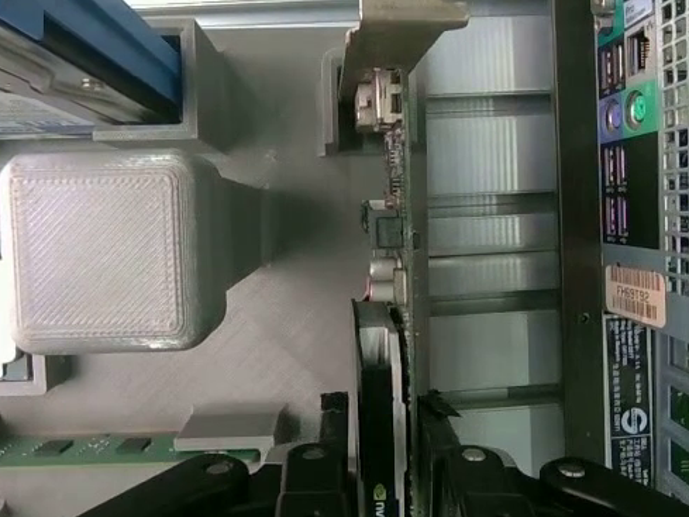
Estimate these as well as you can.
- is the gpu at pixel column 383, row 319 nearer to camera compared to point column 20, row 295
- No.
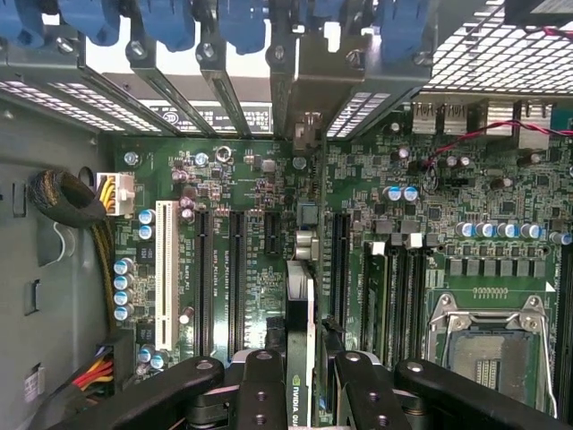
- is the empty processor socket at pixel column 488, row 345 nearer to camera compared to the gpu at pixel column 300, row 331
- No.
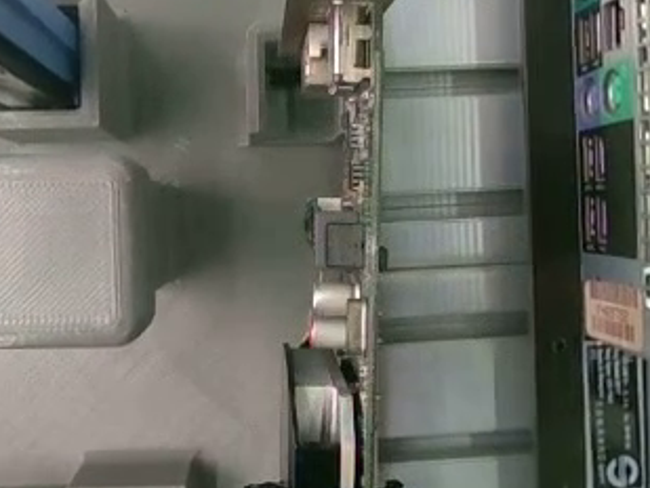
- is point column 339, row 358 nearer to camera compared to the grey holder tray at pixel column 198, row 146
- Yes.
